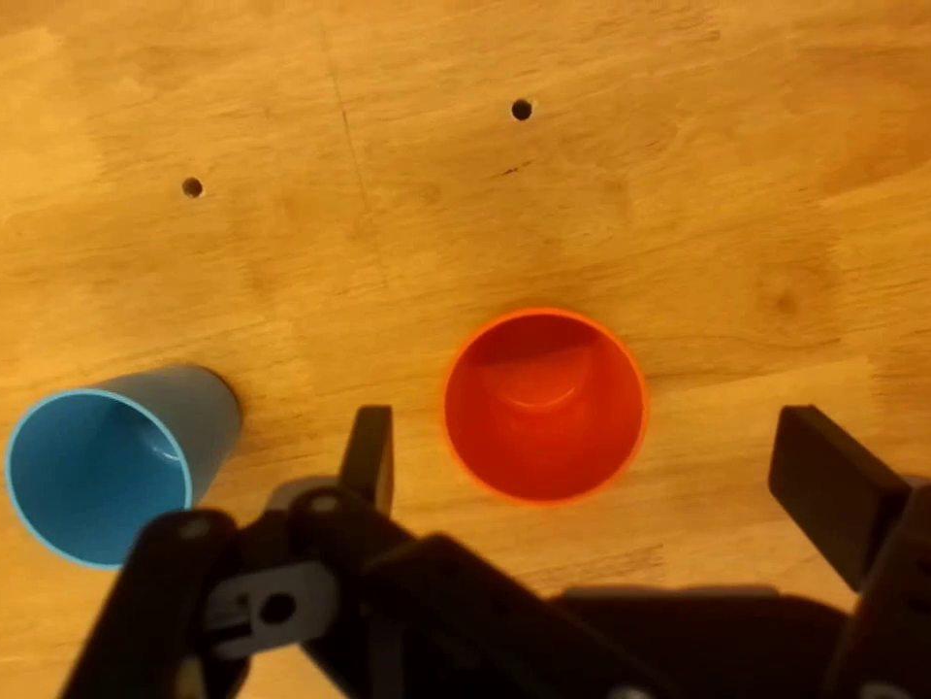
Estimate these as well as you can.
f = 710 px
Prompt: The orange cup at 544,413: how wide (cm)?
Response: 8.3

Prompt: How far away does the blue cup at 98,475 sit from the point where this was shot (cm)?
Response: 33.8

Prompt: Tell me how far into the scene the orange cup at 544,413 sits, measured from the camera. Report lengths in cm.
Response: 34.9

